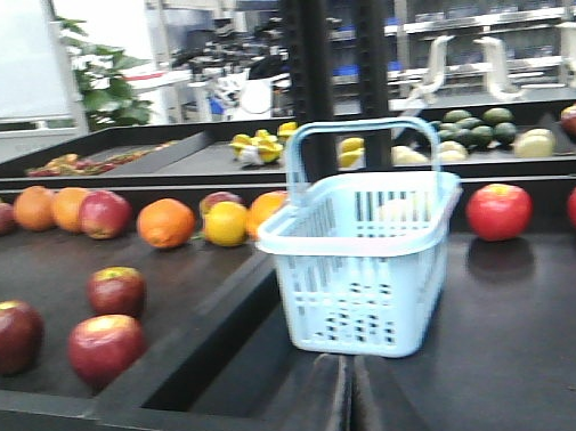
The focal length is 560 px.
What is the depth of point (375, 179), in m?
0.805
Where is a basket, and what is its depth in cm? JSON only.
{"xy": [332, 247], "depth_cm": 55.9}
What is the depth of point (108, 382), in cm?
61.9
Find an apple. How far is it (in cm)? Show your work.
Position in the image: (15, 325)
Endpoints: (15, 300), (15, 373)
Span in pixels = 373 − 300 = 73 px
Real span ≈ 8.7 cm
Distance from the camera = focal length × real span ÷ span in pixels = 560 × 8.7 ÷ 73 = 66.7 cm
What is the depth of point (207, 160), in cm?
177.9
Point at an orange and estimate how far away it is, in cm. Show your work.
Position in the image: (164, 222)
Endpoints: (165, 198), (165, 247)
Span in pixels = 247 − 198 = 49 px
Real span ≈ 9.1 cm
Distance from the camera = focal length × real span ÷ span in pixels = 560 × 9.1 ÷ 49 = 104.0 cm
